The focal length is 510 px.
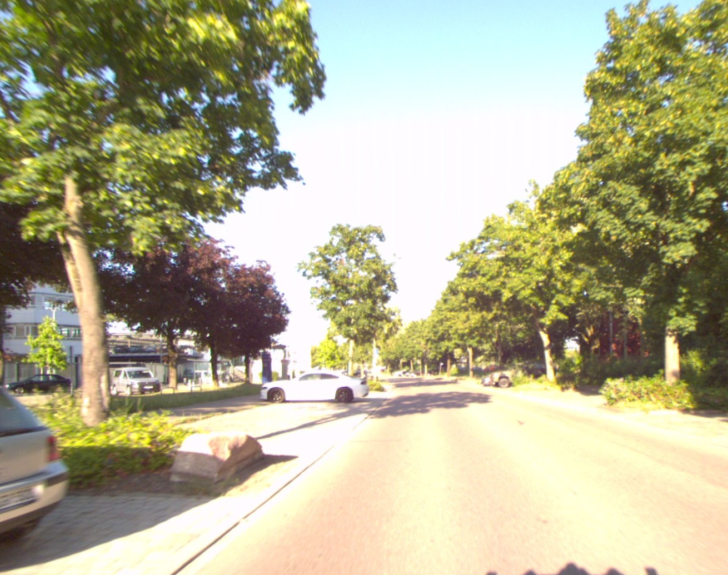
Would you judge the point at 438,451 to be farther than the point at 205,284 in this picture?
No

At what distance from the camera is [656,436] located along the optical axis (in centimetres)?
1090

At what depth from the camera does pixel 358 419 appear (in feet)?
52.5

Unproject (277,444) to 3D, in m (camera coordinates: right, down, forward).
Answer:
(-1.89, 3.53, 11.31)

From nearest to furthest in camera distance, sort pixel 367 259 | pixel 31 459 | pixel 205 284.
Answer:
1. pixel 31 459
2. pixel 205 284
3. pixel 367 259

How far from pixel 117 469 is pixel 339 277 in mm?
28048

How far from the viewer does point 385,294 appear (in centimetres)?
3546

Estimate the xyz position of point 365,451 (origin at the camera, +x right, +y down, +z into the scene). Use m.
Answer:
(0.07, 3.31, 9.98)

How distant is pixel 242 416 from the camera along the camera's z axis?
17703 mm

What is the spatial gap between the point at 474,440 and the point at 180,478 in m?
6.45

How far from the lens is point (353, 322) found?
3641cm

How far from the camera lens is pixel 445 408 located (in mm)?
19934

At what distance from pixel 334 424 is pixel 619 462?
28.6 ft

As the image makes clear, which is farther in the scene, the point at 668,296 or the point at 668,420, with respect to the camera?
the point at 668,296

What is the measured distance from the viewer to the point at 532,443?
33.3 feet

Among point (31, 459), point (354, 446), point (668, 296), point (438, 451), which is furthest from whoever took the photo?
point (668, 296)

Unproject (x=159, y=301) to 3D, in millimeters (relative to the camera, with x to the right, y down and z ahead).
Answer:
(-11915, 1055, 32277)

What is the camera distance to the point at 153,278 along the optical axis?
2787 cm

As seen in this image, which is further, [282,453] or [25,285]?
[25,285]

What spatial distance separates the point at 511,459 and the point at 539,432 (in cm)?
397

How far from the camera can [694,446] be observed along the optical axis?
30.9 ft

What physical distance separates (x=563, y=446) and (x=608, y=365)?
85.6ft

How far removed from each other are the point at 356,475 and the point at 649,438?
7332mm
